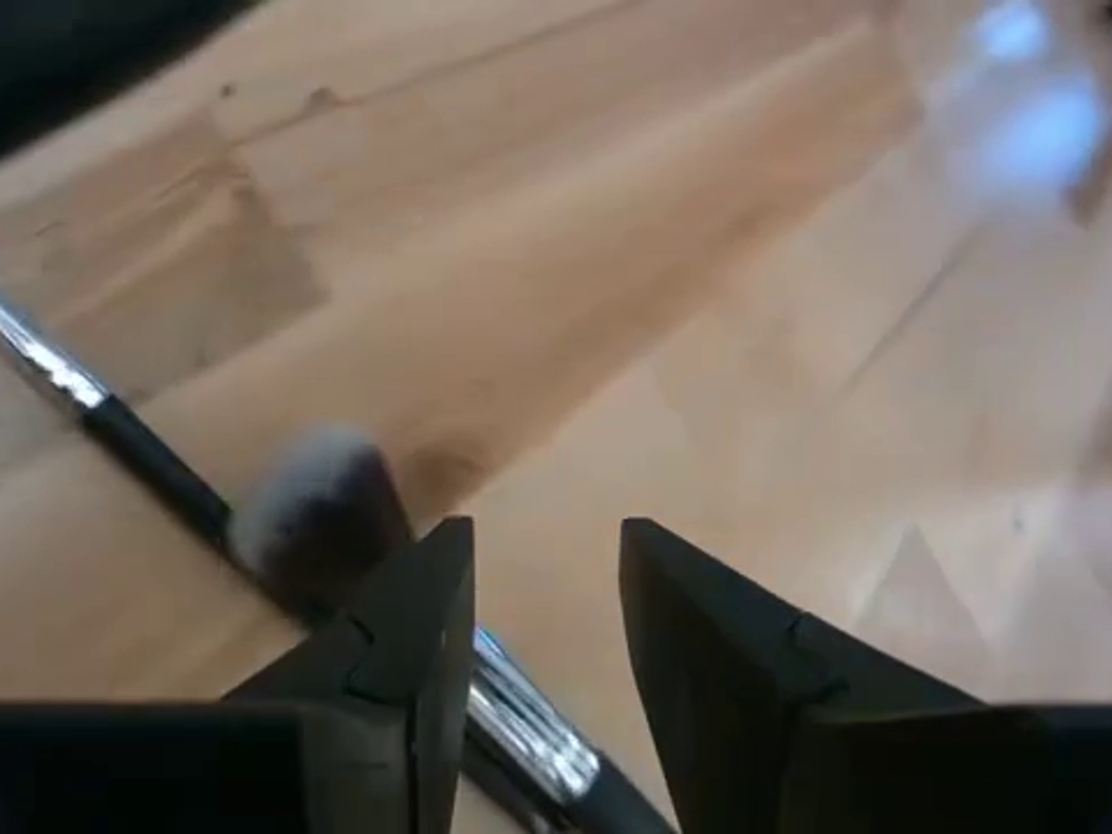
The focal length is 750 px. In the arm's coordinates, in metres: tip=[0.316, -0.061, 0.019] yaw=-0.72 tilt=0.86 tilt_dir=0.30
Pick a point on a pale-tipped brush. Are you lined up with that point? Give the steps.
Pale-tipped brush: pixel (316, 515)
Spot straight below the gripper: (455, 583)
Error right in the image: about -0.027 m
Error up in the image: about 0.008 m
Image right, in the arm's axes = (cos(yaw), sin(yaw)) = (cos(-0.72), sin(-0.72)) = (0.752, -0.659)
Image up, in the arm's axes = (-sin(yaw), cos(yaw)) = (0.659, 0.752)
Move = error right * image right + error up * image up = -0.027 * (0.752, -0.659) + 0.008 * (0.659, 0.752) = (-0.015, 0.024) m
Goal = tip + move = (0.316, -0.061) + (-0.015, 0.024) = (0.301, -0.037) m
Distance to move = sqrt((-0.015)^2 + 0.024^2) = 0.028 m
Lined up (within 0.02 m)? 0.028 >= 0.02, so no
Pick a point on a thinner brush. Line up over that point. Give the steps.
Thinner brush: pixel (52, 369)
Spot straight below the gripper: (455, 583)
Error right in the image: about -0.068 m
Error up in the image: about 0.026 m
Image right, in the arm's axes = (cos(yaw), sin(yaw)) = (cos(-0.72), sin(-0.72)) = (0.752, -0.659)
Image up, in the arm's axes = (-sin(yaw), cos(yaw)) = (0.659, 0.752)
Move = error right * image right + error up * image up = -0.068 * (0.752, -0.659) + 0.026 * (0.659, 0.752) = (-0.034, 0.064) m
Goal = tip + move = (0.316, -0.061) + (-0.034, 0.064) = (0.282, 0.003) m
Distance to move = sqrt((-0.034)^2 + 0.064^2) = 0.072 m
Lined up to begin with (within 0.02 m)? 0.072 >= 0.02, so no
